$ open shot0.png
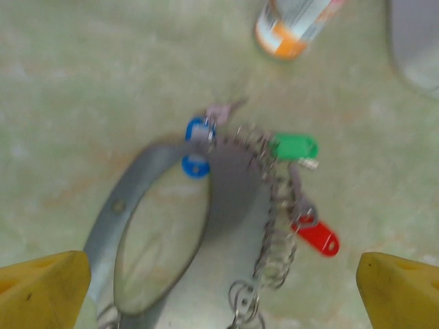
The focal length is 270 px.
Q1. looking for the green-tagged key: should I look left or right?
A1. right

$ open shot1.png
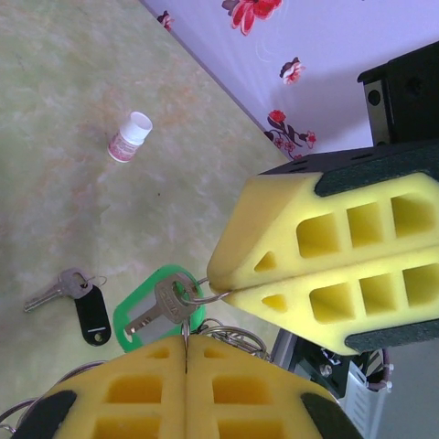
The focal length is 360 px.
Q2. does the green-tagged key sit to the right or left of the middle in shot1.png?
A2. left

